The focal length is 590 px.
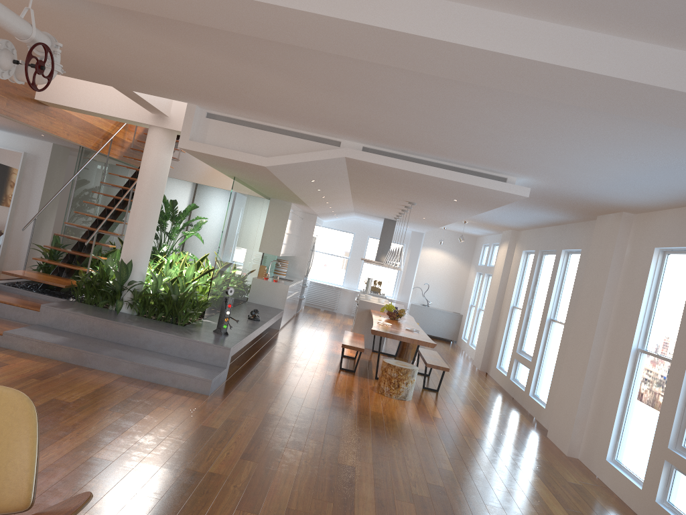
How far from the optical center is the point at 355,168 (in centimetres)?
638

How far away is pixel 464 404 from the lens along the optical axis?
7.91m

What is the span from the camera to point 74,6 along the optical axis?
3531mm

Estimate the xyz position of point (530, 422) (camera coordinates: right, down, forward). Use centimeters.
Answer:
(244, 214, 772)

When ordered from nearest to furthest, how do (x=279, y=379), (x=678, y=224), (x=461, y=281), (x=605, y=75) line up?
(x=605, y=75), (x=678, y=224), (x=279, y=379), (x=461, y=281)

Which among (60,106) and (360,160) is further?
(60,106)

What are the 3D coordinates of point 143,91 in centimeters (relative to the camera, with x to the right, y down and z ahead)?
(-191, -159, 570)

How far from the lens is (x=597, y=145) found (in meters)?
4.00

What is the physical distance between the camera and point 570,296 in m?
8.06

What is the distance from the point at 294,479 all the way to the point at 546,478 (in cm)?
263

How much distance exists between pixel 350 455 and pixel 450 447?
52.2 inches

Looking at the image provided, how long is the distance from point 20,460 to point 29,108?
5.63m

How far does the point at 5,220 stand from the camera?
10149mm

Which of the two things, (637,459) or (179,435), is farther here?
(637,459)

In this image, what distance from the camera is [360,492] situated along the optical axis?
4.20m

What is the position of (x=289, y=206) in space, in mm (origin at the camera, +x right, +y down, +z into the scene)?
(-963, -903, 10606)

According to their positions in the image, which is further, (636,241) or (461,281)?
(461,281)

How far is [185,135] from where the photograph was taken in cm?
578

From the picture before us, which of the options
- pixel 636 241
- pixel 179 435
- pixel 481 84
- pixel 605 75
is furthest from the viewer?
pixel 636 241

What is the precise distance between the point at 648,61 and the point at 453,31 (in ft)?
2.77

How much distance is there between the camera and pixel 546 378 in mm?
8134

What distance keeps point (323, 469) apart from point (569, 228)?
5507 mm

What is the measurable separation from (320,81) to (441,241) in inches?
419
